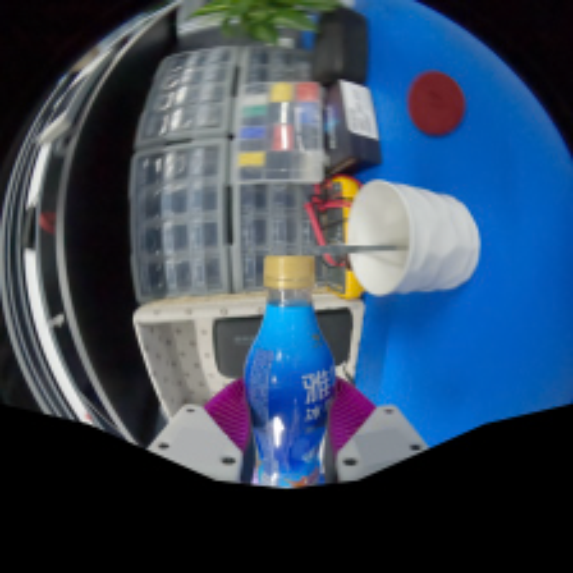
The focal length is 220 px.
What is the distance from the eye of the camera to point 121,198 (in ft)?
1.06

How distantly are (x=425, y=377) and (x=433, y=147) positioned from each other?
0.23m

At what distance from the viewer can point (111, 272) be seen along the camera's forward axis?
1.034 ft

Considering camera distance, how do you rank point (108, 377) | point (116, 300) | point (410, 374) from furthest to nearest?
1. point (116, 300)
2. point (108, 377)
3. point (410, 374)

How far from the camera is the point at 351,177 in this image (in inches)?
11.56

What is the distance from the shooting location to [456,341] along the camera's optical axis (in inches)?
5.94

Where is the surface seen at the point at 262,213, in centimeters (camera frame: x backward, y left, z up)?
(-36.0, 4.3, 12.0)

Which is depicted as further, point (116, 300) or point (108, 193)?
point (116, 300)

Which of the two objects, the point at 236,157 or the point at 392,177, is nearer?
the point at 392,177

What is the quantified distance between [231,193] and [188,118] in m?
0.18

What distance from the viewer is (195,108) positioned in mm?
278

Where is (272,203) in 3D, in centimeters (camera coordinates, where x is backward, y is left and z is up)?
(-36.1, 2.6, 13.8)

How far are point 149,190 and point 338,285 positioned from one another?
1.165ft

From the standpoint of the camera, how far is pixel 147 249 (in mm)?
324

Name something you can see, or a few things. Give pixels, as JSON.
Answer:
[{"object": "white paper cup", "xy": [423, 239]}, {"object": "clear plastic drawer organiser", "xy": [218, 167]}, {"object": "blue water bottle", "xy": [295, 379]}]

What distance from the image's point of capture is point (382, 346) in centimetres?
27.8

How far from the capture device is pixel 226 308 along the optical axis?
289mm

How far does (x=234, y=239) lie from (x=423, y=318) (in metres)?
0.30
